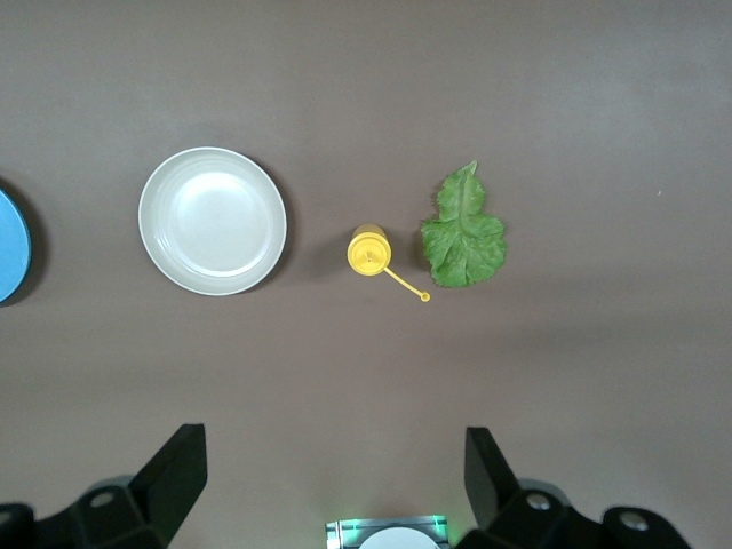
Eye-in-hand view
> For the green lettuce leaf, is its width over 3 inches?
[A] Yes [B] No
A
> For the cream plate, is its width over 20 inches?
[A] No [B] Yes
A
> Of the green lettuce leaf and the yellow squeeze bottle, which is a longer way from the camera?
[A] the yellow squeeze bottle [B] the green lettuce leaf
B
